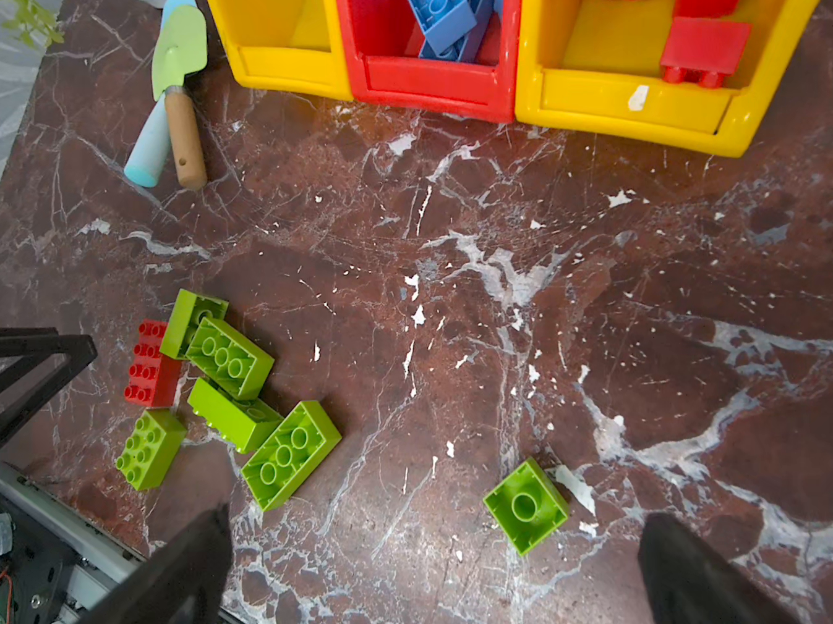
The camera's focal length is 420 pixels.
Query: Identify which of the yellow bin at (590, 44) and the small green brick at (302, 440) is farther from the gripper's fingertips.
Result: The yellow bin.
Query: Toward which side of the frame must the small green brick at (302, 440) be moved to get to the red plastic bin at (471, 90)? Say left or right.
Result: Right.
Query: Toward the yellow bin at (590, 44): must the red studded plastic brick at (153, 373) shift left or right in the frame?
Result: Right.
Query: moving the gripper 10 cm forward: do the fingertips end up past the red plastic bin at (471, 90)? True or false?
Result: False.
